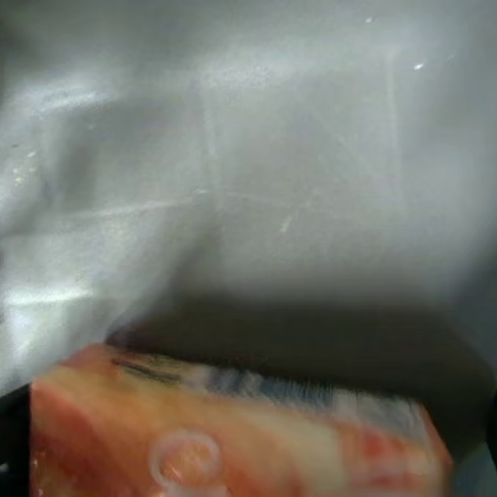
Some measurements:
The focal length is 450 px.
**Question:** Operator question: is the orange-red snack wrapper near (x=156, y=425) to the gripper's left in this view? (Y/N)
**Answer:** Y

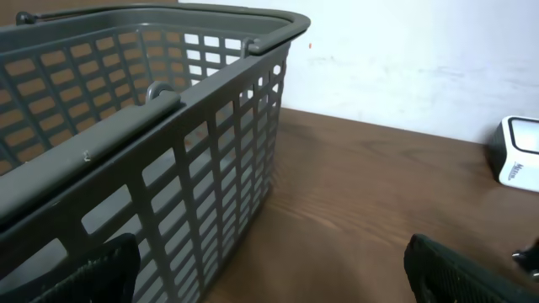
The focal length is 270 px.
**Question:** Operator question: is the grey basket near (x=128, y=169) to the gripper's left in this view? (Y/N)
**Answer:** Y

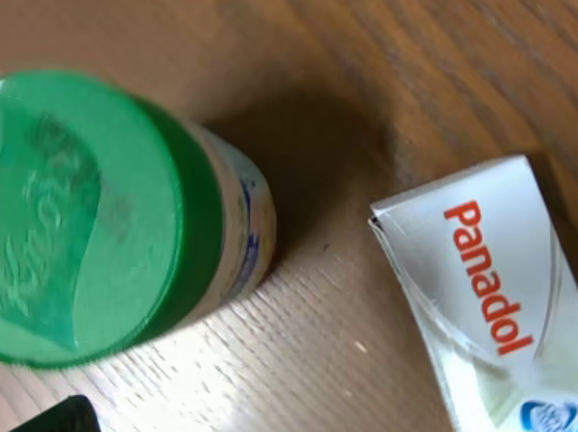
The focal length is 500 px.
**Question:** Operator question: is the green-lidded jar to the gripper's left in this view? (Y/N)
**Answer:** Y

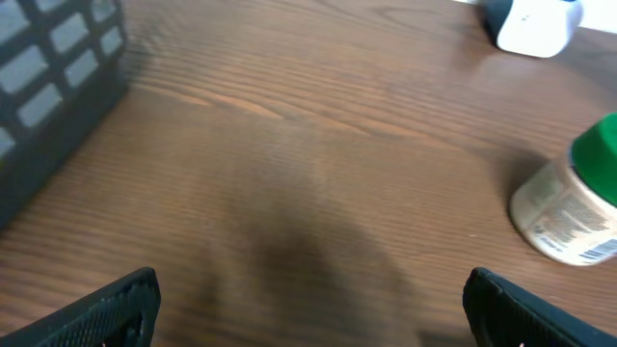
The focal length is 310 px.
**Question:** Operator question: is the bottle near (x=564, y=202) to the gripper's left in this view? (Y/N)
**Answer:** N

